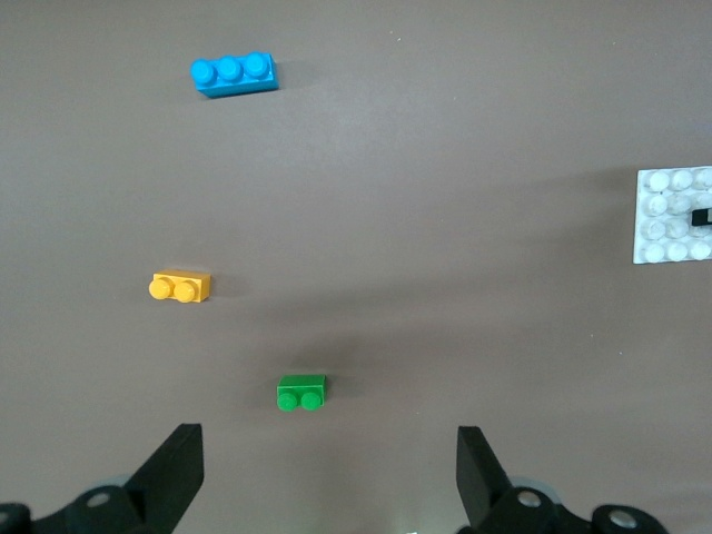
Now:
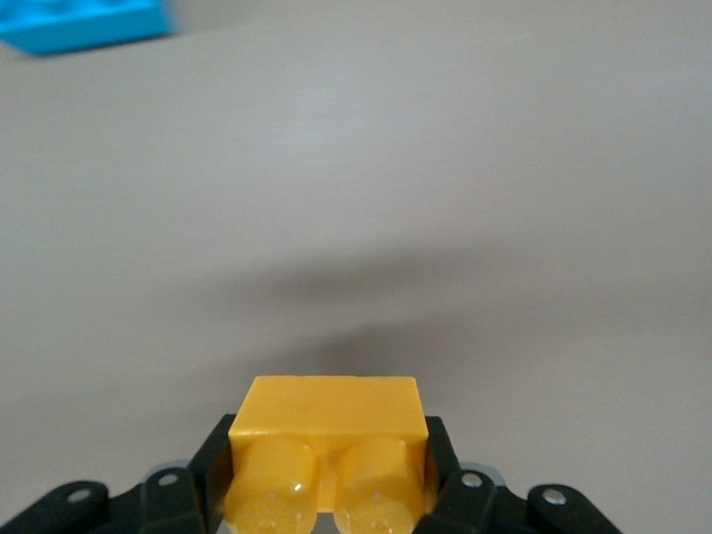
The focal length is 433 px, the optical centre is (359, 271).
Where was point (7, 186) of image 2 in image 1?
[188, 162]
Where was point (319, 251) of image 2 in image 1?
[346, 204]
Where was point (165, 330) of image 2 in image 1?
[262, 243]
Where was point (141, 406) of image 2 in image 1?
[246, 285]
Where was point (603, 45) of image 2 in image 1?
[499, 102]
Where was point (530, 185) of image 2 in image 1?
[460, 173]
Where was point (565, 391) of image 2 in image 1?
[478, 289]
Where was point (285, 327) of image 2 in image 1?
[326, 244]
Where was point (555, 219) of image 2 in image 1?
[473, 193]
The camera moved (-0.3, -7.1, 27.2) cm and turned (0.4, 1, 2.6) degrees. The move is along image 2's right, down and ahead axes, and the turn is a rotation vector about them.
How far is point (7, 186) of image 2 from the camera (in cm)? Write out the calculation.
Same point in image 1: (188, 162)
Lens distortion: small
With the camera's turn undone = (188, 162) rotated by (-0.4, -1, -2.6) degrees = (175, 173)
Disparity in x = 175 − 7 = 168 px
Pixels from centre = 175 − 359 = -184 px
Depth = (focal length × move right − pixels from centre × move ahead) ÷ disparity = (433 × (-0.3) − (-184) × 27.2) ÷ 168 = (-129.9 − (-5004.8)) ÷ 168 = 4874.9 ÷ 168 = 29.0 cm
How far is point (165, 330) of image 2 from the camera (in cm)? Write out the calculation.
Same point in image 1: (262, 243)
Lens distortion: small
With the camera's turn undone = (262, 243) rotated by (-0.4, -1, -2.6) degrees = (253, 251)
Disparity in x = 253 − 165 = 88 px
Pixels from centre = 253 − 359 = -106 px
Depth = (focal length × move right − pixels from centre × move ahead) ÷ disparity = (433 × (-0.3) − (-106) × 27.2) ÷ 88 = (-129.9 − (-2883.2)) ÷ 88 = 2753.3 ÷ 88 = 31.3 cm
